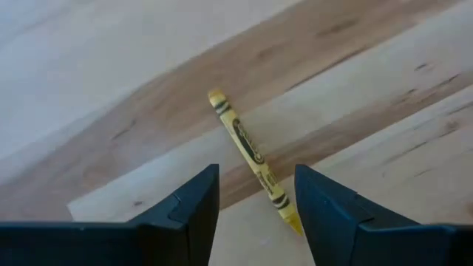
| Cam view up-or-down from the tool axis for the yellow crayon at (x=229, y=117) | up |
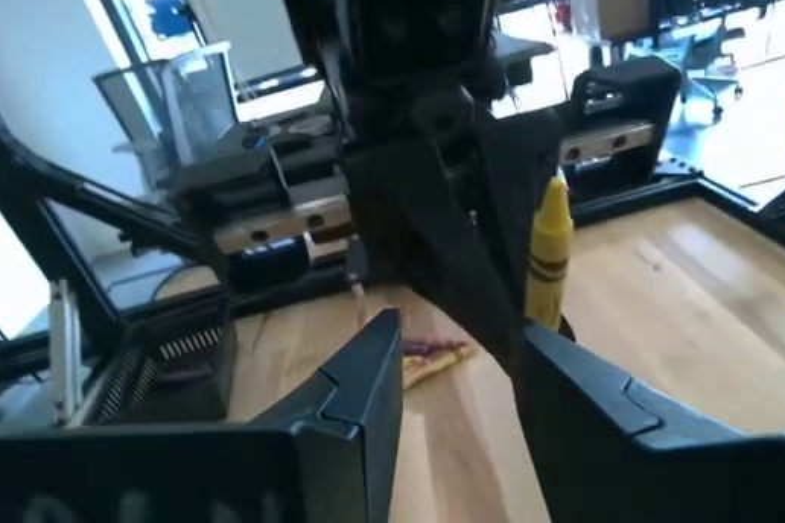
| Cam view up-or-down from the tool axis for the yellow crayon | up |
